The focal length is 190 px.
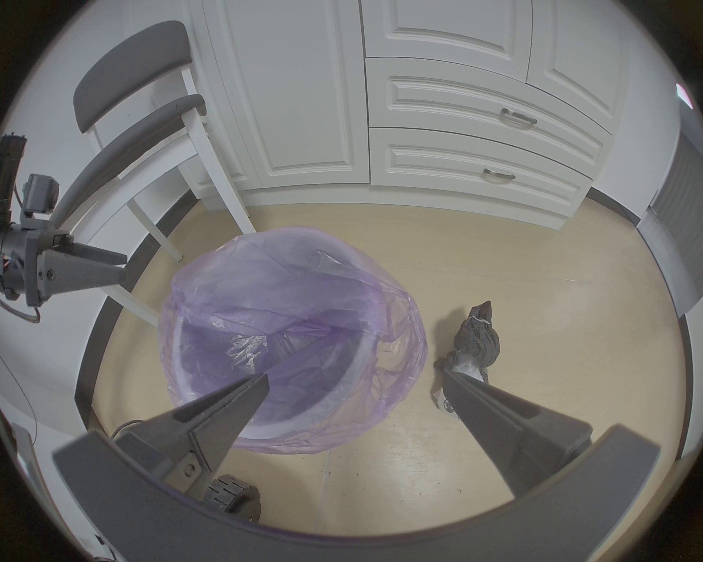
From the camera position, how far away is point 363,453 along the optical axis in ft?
0.861

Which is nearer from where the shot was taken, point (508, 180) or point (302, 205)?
point (508, 180)

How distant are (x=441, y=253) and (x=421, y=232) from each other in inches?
3.76

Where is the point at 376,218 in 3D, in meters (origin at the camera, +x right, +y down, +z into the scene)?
(0.081, -0.205, 0.602)

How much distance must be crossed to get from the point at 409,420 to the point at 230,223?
867 millimetres

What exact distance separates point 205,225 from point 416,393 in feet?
3.239

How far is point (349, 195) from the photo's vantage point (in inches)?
24.95

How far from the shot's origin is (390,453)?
258 millimetres

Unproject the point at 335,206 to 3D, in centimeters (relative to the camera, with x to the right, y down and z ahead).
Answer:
(-5.8, -26.9, 65.8)

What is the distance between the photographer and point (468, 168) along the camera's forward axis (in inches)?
17.75

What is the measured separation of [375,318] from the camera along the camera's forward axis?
0.500 feet

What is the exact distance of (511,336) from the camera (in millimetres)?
345

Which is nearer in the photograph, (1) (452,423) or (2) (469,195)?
(1) (452,423)

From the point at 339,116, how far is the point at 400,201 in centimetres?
33.5

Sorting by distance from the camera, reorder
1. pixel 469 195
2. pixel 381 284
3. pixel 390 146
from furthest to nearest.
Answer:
pixel 469 195
pixel 390 146
pixel 381 284

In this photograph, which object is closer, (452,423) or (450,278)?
(452,423)

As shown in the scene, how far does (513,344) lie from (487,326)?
0.151 meters

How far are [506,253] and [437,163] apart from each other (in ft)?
1.108

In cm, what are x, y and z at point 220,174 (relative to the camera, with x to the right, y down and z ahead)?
(-22.3, -18.2, 25.7)

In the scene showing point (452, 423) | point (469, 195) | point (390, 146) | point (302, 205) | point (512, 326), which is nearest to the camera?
point (452, 423)

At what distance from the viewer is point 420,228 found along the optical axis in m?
0.557

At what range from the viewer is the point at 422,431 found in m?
0.274

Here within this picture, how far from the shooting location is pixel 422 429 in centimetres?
27.6
